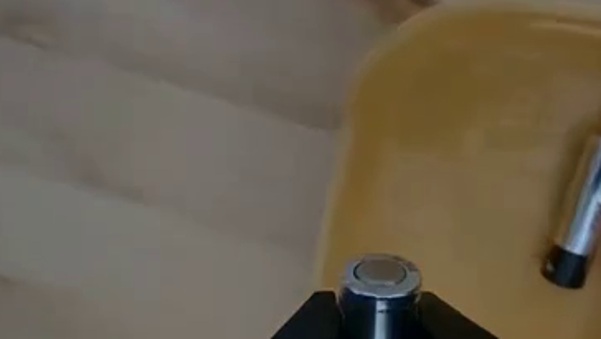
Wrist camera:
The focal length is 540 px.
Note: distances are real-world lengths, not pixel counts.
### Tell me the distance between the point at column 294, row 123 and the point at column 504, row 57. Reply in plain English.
The 3D distance between the point at column 294, row 123 and the point at column 504, row 57 comes to 0.067m.

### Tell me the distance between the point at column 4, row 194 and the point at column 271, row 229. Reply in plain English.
The 3D distance between the point at column 4, row 194 and the point at column 271, row 229 comes to 0.102m.

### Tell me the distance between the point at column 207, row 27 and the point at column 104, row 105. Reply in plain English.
The 3D distance between the point at column 207, row 27 and the point at column 104, row 105 comes to 0.045m.

